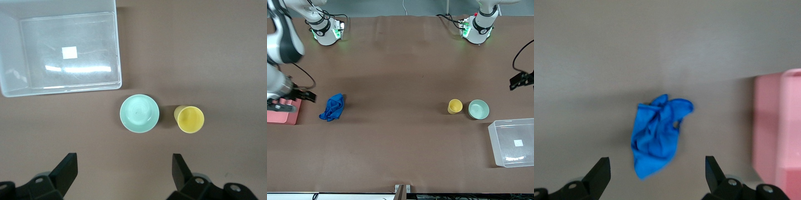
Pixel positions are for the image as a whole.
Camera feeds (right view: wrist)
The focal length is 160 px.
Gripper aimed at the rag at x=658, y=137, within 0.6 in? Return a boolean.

false

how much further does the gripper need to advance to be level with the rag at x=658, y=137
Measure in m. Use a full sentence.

Projected onto the approach axis, the distance from the fingertips to the rag at x=658, y=137 comes to 0.158 m.

